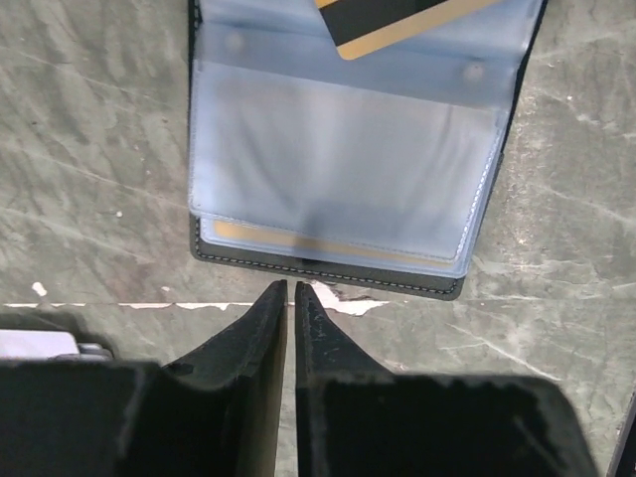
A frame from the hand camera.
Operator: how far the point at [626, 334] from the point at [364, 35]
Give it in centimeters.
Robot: roughly 15.1 centimeters
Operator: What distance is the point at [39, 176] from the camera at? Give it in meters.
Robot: roughly 0.164 meters
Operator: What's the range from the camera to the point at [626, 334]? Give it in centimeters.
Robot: roughly 16.8 centimeters
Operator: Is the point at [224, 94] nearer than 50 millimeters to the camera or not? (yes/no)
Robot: no
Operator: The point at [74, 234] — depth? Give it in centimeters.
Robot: roughly 17.4 centimeters
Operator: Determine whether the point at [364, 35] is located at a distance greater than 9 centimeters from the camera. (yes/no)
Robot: yes
